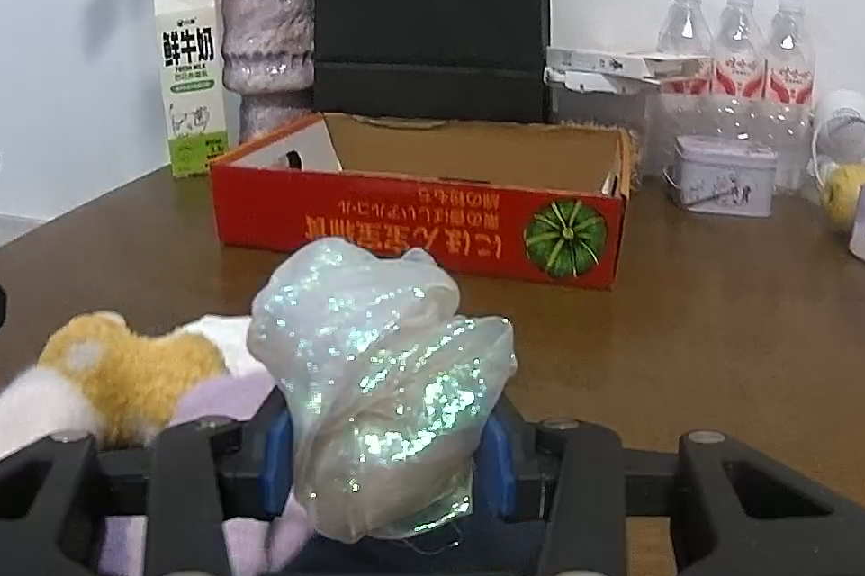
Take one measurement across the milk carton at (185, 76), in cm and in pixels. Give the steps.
Actual size ~ 7.0 cm
Edges: (161, 79), (221, 73)
Apparent size = sqrt((221 - 161)**2 + (79 - 73)**2) = 60 px
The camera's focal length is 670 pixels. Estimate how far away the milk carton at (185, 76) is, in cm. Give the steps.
Depth = focal length * actual size / apparent size = 670 * 7.0 / 60 = 78.2 cm
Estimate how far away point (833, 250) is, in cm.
51.2
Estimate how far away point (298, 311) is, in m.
0.130
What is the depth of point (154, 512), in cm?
6.9
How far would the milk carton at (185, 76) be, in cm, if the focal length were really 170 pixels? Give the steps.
Depth = focal length * actual size / apparent size = 170 * 7.0 / 60 = 19.8 cm
